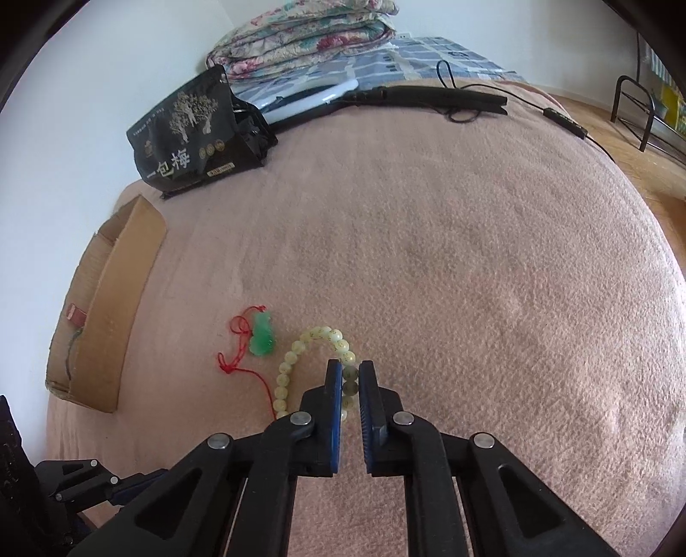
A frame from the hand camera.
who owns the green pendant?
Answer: can't tell from the photo
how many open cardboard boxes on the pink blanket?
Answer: just one
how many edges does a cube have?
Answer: 12 edges
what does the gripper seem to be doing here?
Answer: It looks like it's about to pick up the pale beaded bracelet.
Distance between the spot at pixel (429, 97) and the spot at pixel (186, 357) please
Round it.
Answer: Approx. 39 cm.
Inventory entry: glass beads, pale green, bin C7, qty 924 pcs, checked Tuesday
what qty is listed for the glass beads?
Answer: 924 pcs
